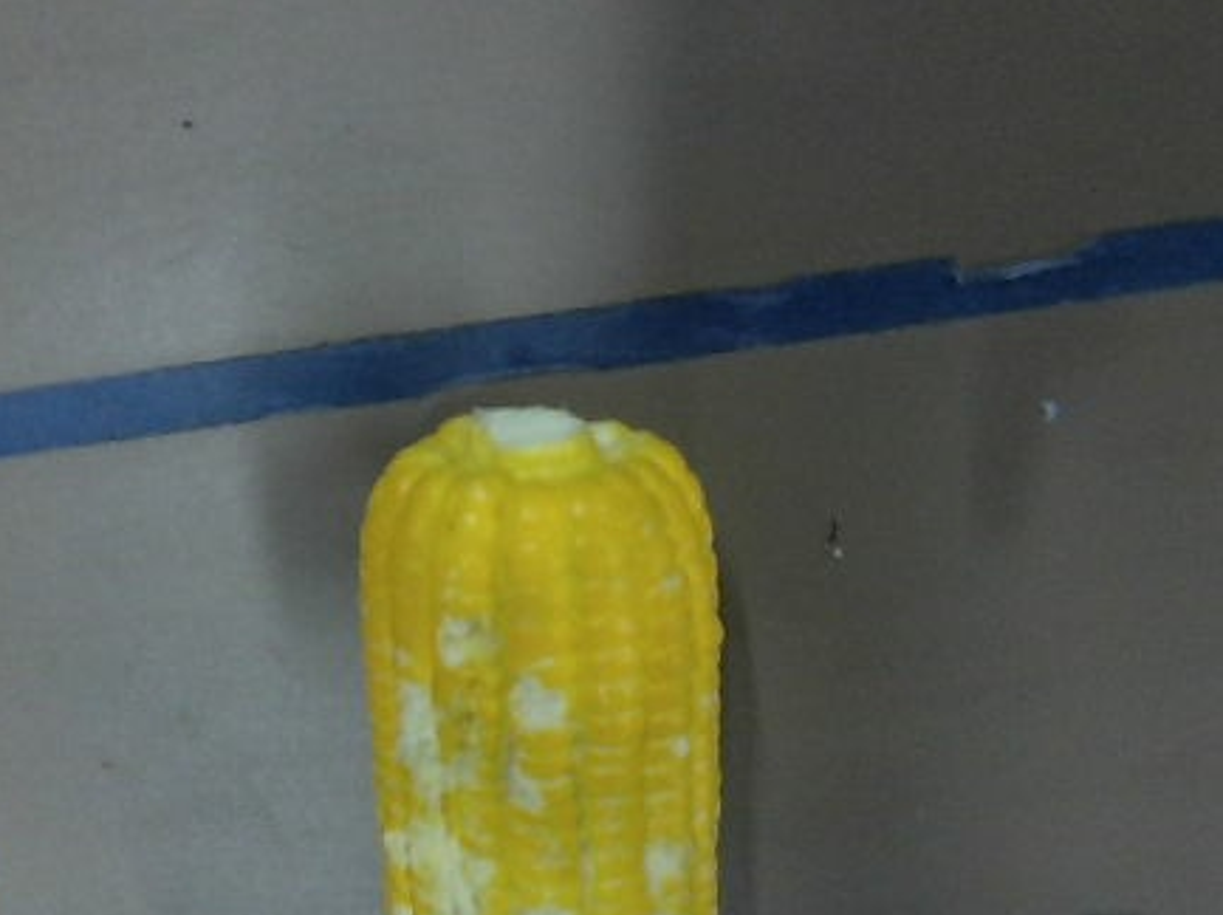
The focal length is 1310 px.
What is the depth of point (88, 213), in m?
0.190
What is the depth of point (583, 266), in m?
0.195
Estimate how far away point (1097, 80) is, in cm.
19.2
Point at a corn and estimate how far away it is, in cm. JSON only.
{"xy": [543, 634], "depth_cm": 16.3}
